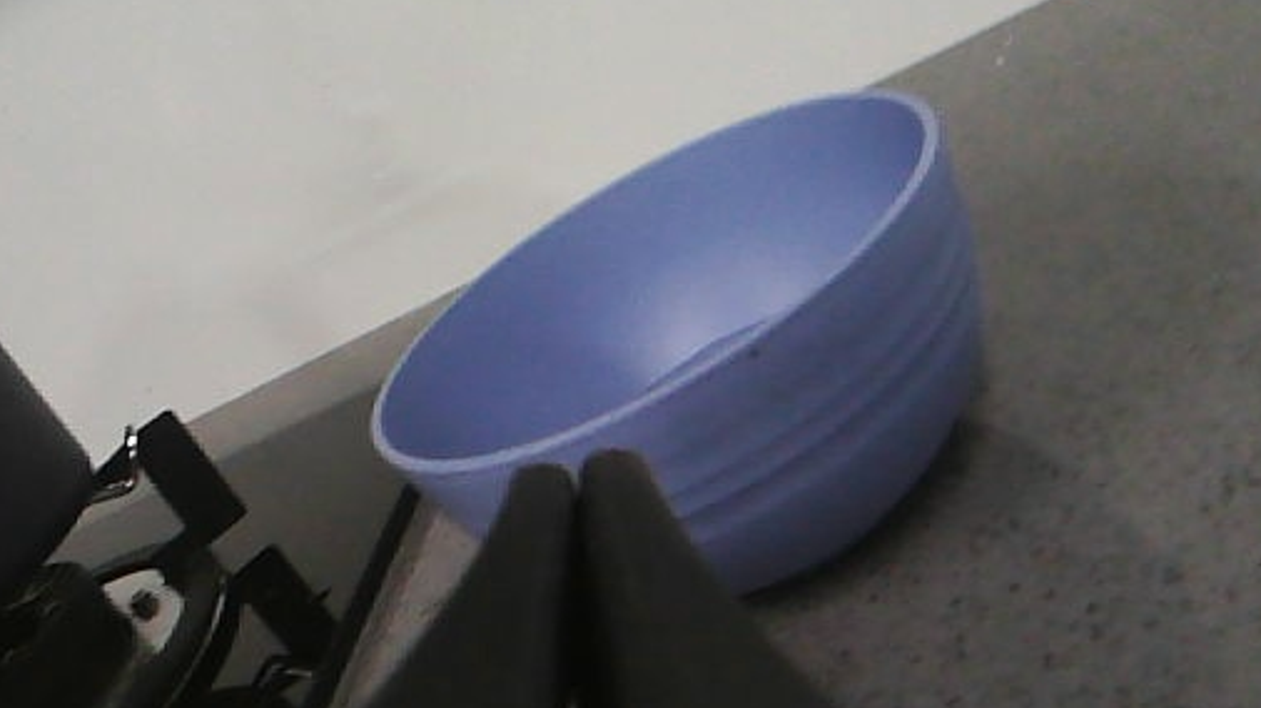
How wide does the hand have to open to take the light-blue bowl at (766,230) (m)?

It measures about 0.120 m.

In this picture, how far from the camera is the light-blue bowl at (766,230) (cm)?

About 34.5 cm.

